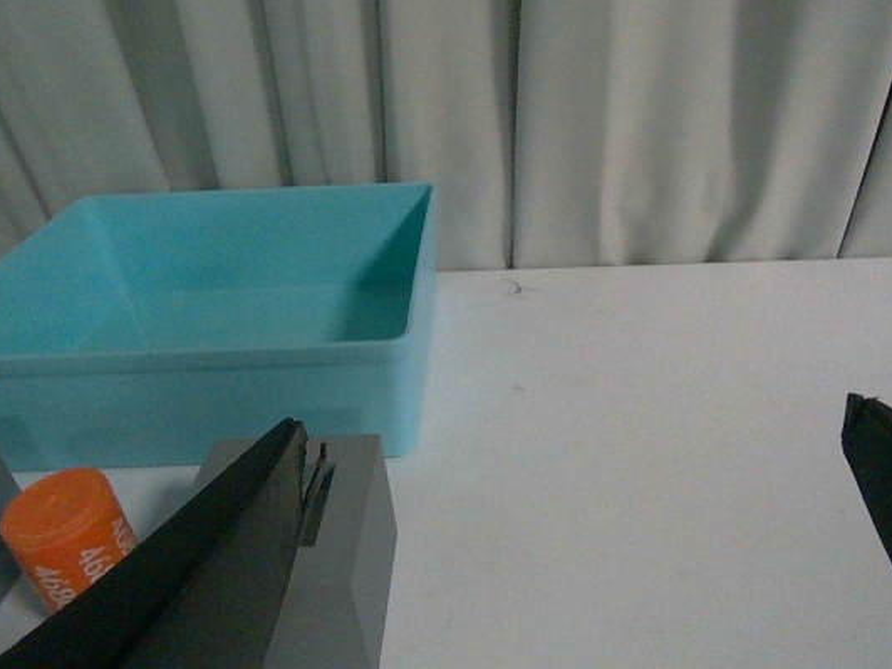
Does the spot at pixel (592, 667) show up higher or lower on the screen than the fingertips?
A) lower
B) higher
A
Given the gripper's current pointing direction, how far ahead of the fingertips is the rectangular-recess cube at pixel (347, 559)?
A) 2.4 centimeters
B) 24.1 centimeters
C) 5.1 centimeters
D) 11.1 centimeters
D
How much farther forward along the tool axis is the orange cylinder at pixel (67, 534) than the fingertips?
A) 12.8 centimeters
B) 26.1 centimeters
A
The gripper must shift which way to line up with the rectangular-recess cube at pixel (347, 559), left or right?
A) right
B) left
B
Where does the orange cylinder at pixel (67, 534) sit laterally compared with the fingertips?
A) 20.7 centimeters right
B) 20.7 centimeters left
B
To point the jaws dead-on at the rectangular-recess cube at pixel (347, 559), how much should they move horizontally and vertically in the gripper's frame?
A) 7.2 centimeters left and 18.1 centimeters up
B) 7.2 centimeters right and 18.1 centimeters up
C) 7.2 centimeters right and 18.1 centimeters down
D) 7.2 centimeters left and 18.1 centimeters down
D
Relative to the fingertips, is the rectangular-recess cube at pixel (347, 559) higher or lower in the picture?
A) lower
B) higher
A
